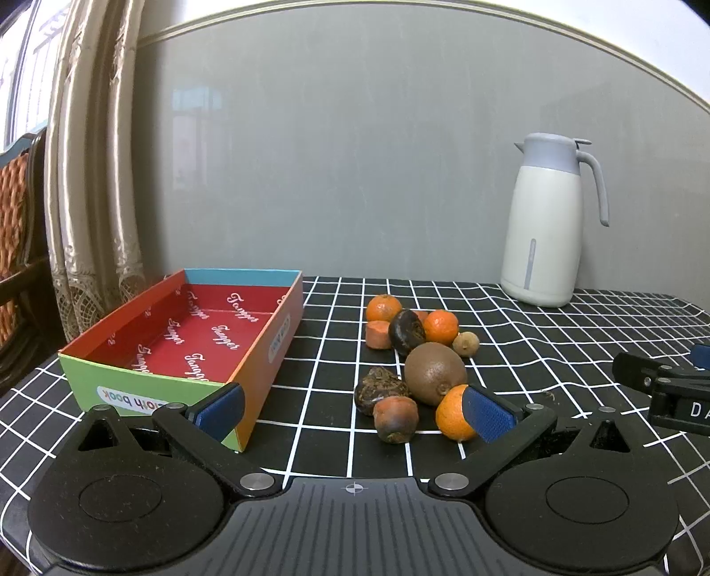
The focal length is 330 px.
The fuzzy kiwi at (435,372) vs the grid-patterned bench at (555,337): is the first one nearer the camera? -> yes
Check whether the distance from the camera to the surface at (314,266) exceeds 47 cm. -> yes
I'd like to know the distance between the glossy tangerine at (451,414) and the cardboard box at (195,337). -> 27.9 cm
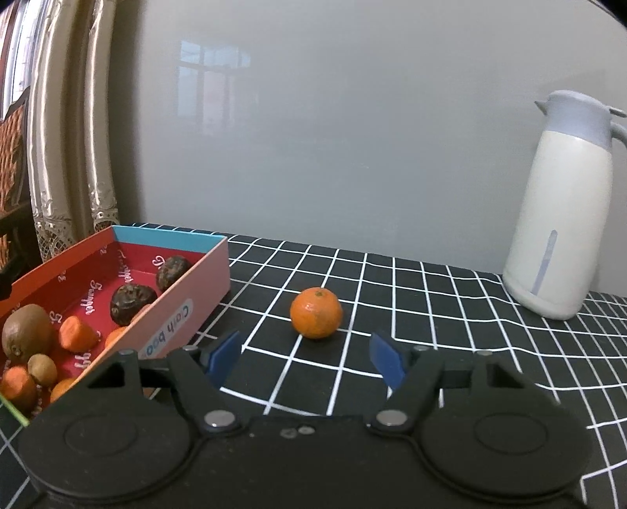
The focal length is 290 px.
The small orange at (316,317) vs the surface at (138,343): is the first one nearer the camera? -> no
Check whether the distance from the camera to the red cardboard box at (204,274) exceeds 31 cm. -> no
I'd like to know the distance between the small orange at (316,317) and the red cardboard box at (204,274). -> 9.7 cm
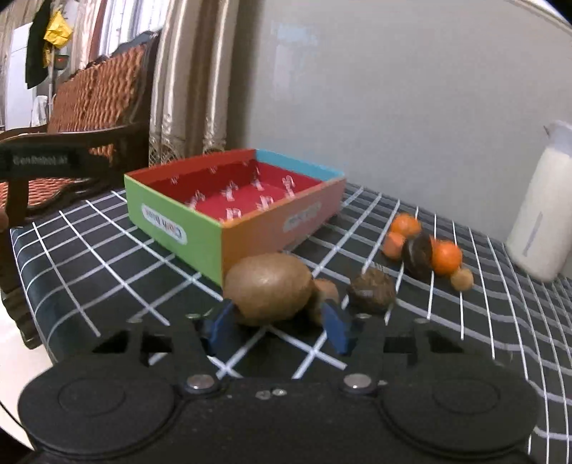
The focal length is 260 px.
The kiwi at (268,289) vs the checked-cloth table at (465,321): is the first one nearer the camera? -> yes
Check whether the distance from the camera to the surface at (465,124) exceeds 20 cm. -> yes
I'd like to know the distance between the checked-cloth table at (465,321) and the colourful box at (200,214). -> 25.6 cm
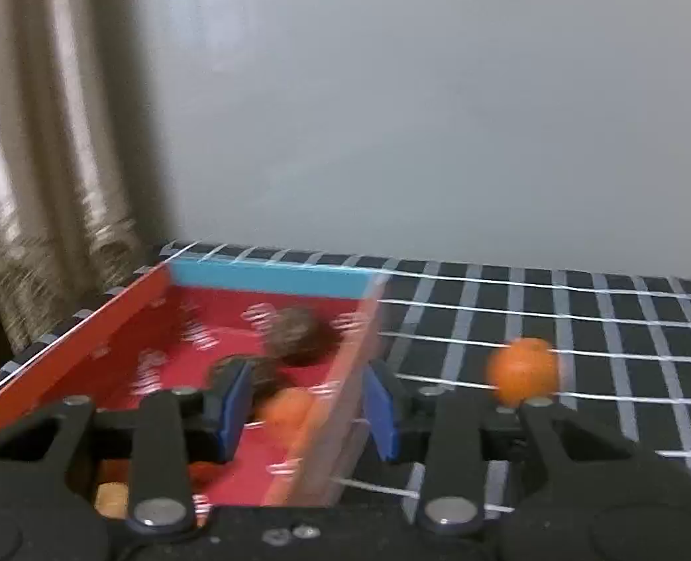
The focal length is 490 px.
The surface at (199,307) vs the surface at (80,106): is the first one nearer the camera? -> yes
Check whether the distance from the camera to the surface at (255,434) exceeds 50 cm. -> no
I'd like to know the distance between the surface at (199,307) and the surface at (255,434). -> 13.4 cm
